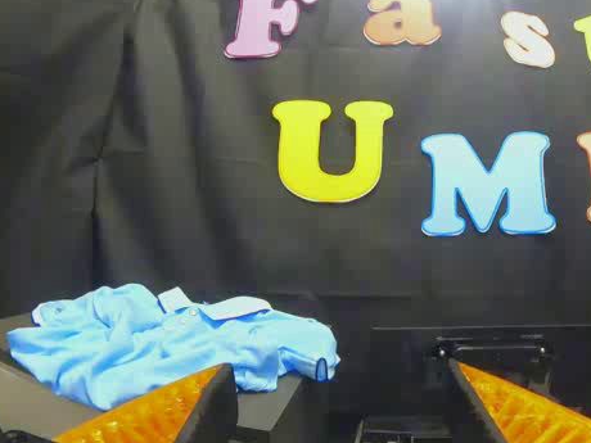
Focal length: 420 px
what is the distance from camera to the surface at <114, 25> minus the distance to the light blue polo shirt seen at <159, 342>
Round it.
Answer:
about 27 inches
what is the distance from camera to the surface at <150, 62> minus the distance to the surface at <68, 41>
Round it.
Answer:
about 6 inches
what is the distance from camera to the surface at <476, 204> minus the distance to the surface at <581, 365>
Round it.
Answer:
about 21 inches
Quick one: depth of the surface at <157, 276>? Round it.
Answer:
about 42 inches
